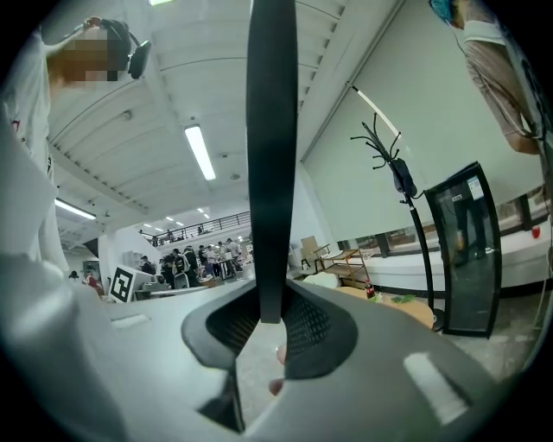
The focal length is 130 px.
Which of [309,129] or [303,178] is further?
[303,178]

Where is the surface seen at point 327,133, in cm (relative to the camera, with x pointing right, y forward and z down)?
(82.7, 174.6, -130.5)

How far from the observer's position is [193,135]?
1.23m

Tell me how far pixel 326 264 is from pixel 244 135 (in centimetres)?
262.8

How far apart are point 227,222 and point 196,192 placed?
3446 mm

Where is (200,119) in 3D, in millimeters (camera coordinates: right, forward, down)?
(-955, 1330, -1272)

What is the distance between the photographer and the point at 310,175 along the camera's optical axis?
2.50m

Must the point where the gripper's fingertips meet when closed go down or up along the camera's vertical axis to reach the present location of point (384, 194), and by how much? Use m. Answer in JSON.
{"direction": "up", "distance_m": 0.304}

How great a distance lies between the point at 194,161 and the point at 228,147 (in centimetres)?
64.5

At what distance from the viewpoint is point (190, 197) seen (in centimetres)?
291.0

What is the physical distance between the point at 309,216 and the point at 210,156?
2.18 m

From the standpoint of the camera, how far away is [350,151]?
148.0 cm

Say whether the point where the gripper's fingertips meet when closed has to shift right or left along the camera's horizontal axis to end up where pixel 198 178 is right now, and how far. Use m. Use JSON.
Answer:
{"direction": "left", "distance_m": 1.567}

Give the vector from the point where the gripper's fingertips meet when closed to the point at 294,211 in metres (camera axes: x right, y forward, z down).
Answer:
(0.505, 3.082, -0.195)

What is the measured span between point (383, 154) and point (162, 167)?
9.674 feet

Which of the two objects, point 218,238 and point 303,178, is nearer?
point 303,178

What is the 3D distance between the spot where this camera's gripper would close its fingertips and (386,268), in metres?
1.75

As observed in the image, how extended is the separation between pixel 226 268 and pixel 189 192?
3491mm

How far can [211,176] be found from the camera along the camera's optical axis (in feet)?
6.82

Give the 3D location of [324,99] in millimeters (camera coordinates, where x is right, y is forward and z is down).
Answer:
(681, 1337, -1586)

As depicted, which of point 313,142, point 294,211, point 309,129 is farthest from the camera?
point 294,211

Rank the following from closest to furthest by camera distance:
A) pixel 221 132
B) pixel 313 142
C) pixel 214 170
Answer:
pixel 221 132, pixel 313 142, pixel 214 170

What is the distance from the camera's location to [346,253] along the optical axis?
1.50m

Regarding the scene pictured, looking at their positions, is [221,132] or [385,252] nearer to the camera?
[385,252]

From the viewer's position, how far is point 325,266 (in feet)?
7.12

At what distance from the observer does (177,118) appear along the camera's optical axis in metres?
1.17

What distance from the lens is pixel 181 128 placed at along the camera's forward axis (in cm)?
131.0
